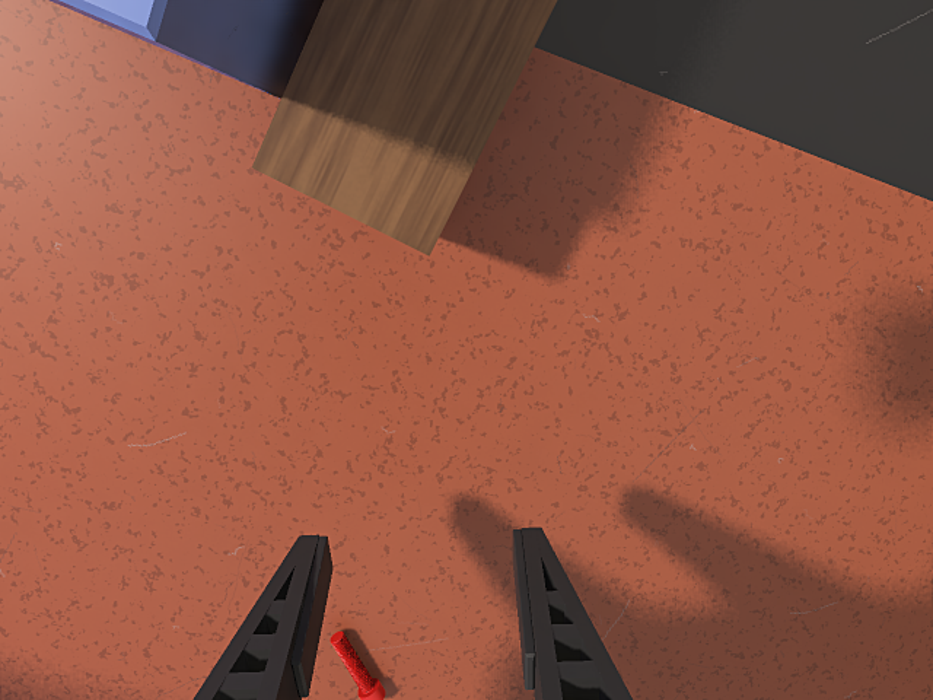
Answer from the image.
**Which horizontal and vertical shift centers the end effector on the bolt at pixel (357, 668)? Measure in m. Use signs: + is right and down.**
[-0.019, +0.062]

**how much further does the gripper need to advance to be level with the block at pixel (398, 107)
Measure in m.**
0.021

**Where does the point at (467, 607) sit laterally compared with the fingertips? Measure in m. Positive means right.**
+0.009

